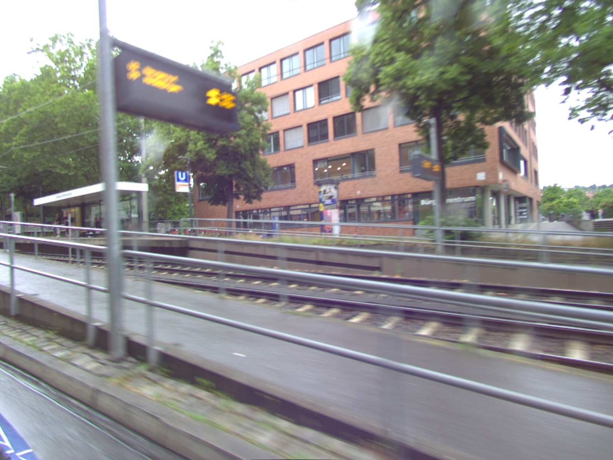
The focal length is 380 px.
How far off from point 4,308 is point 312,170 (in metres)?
29.1

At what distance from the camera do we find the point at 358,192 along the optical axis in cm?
3129

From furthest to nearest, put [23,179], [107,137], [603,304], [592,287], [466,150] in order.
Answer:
[23,179] > [466,150] > [592,287] > [603,304] > [107,137]

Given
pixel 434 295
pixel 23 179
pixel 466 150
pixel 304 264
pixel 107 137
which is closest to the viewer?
pixel 107 137

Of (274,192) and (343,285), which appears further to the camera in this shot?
(274,192)

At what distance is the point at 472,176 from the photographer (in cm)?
2630

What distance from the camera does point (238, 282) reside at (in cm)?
1095

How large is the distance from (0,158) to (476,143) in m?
35.6

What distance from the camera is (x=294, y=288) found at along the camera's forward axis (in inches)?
386

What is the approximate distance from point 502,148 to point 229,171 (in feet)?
59.6

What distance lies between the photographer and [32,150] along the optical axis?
28.4 meters

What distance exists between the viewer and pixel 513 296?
7.47 meters

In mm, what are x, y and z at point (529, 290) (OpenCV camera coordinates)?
(4965, 1303, 8649)

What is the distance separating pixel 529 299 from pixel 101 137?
751 centimetres

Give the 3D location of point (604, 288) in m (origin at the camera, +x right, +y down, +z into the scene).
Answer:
(6.67, 1.28, 8.75)

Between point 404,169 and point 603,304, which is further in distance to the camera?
point 404,169

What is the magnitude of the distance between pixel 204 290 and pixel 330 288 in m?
3.39

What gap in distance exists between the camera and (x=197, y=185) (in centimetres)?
2765

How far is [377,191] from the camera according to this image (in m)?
30.3

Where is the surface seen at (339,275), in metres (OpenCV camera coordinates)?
(0.98, 1.33, 11.50)

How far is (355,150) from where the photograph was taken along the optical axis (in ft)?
103

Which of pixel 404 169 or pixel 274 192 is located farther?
pixel 274 192

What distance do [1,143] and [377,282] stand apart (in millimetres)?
35149
